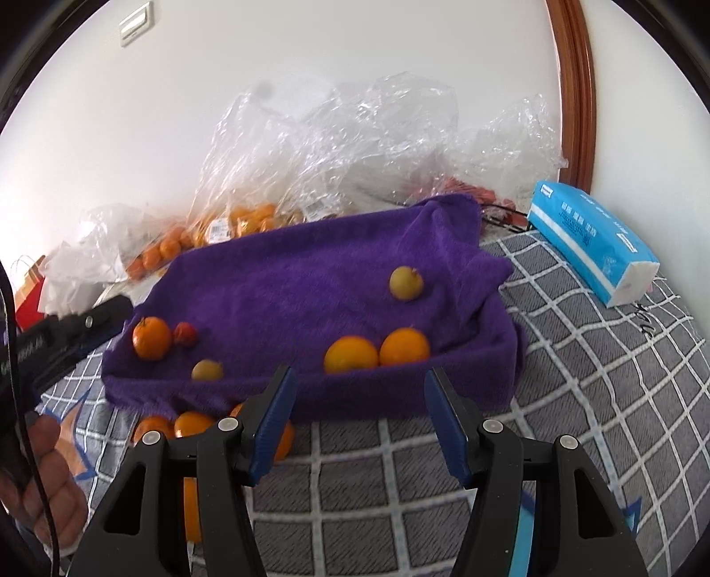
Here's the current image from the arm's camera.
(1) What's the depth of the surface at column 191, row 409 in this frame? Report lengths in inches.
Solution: 6.0 inches
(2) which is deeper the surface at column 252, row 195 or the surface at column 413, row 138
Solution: The surface at column 252, row 195
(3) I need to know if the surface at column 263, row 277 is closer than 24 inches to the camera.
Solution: Yes
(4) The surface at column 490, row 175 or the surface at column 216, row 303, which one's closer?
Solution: The surface at column 216, row 303
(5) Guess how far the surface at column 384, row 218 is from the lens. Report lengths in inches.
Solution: 11.5 inches
